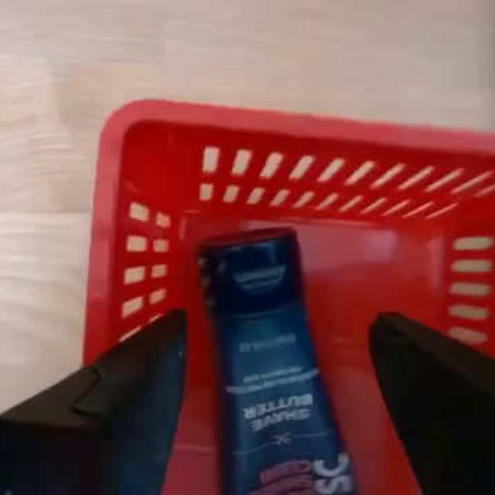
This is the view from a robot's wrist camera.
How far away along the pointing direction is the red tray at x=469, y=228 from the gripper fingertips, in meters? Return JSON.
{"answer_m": 0.046}
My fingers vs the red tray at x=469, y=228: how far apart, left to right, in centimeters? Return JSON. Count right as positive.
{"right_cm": 6.8}
